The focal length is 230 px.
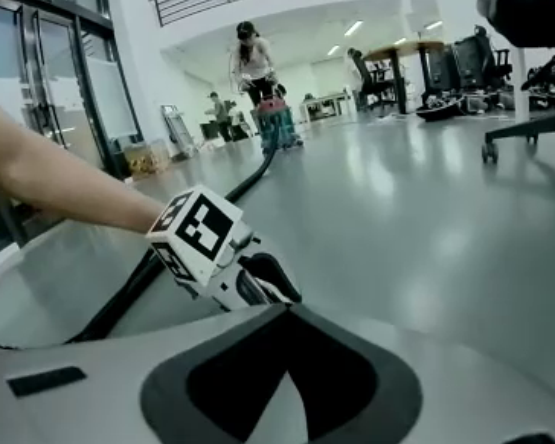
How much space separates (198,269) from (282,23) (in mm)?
5885

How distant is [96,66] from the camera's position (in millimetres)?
2485

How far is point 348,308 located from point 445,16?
6.421 metres

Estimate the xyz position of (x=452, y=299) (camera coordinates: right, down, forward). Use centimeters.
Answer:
(24.1, 11.5, 27.2)

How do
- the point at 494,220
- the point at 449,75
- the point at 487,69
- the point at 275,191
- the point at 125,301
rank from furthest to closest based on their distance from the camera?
the point at 449,75
the point at 487,69
the point at 275,191
the point at 125,301
the point at 494,220

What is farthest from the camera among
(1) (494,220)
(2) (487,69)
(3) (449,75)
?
(3) (449,75)

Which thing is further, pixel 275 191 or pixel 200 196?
pixel 275 191

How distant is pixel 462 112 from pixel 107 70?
15.345ft

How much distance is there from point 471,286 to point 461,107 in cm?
194.7

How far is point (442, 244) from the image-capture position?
0.371 metres

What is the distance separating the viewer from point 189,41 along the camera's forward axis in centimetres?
390.5

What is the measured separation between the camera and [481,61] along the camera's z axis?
7.983 feet

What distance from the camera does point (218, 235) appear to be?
0.278 meters

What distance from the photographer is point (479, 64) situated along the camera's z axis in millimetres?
2497

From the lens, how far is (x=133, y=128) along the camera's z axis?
11.198ft

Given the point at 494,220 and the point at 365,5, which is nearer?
the point at 494,220

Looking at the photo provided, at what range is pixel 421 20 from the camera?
10.027 feet

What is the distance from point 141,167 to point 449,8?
6742mm

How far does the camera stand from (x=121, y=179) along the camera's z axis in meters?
2.892

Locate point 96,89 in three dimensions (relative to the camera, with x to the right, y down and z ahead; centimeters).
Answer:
(-263.9, -181.4, 252.2)

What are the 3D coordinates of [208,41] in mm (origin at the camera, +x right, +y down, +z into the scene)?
(-1612, -3962, 4162)

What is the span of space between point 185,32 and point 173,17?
57.6cm
